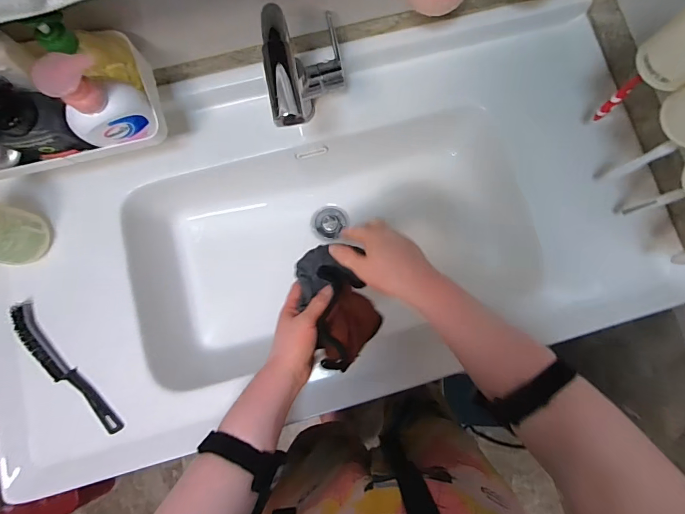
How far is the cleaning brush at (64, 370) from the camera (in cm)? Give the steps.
Opposite edges: (12, 306), (112, 434)
True size parallel to the image plane ≈ 22.9 cm
Size in the image = √((112 - 12)² + (434 - 306)²) = 162 px
Focal length ≈ 380 px
Depth = focal length · true size / size in the image = 380 · 22.9 / 162 = 53.7 cm
